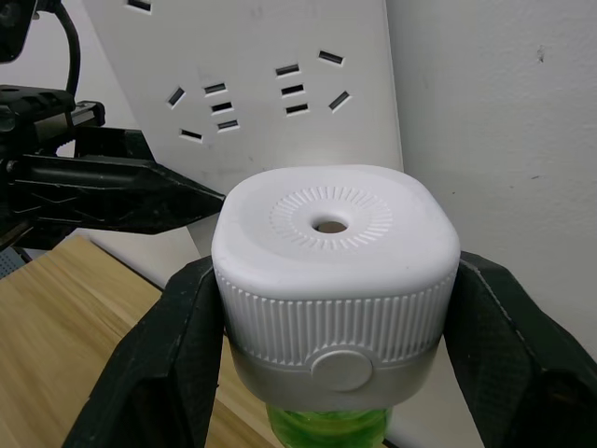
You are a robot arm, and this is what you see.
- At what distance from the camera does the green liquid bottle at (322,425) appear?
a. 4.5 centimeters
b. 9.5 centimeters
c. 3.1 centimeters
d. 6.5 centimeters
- b. 9.5 centimeters
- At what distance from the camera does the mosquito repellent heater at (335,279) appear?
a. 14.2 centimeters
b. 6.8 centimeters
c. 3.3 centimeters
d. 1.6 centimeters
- b. 6.8 centimeters
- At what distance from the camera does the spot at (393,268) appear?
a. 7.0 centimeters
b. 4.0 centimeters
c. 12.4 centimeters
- a. 7.0 centimeters
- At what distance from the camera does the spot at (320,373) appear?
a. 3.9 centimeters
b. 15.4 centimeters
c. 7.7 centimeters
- c. 7.7 centimeters
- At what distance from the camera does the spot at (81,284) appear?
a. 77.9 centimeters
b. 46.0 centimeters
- b. 46.0 centimeters
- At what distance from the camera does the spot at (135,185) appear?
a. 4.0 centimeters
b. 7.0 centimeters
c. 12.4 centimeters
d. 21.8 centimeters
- c. 12.4 centimeters
